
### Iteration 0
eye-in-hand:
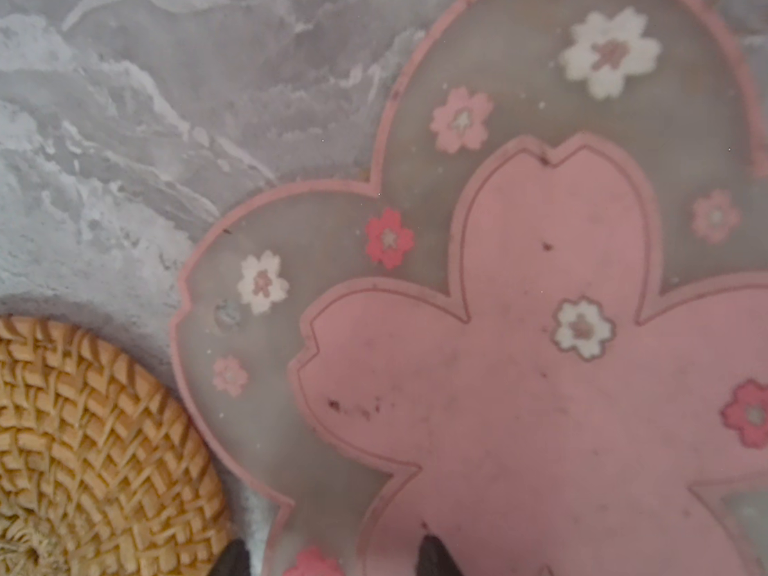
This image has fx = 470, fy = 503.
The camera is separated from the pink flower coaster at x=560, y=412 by 0.089 m.
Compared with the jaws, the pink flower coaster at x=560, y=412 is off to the right.

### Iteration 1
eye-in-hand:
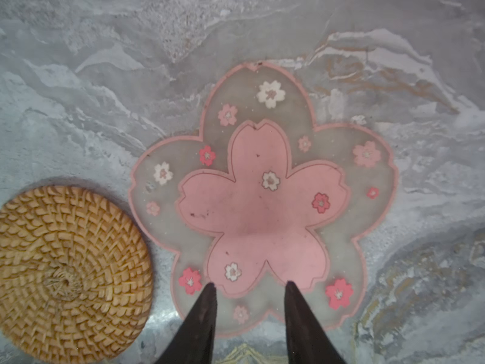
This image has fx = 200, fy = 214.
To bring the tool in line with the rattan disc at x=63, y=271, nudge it left.
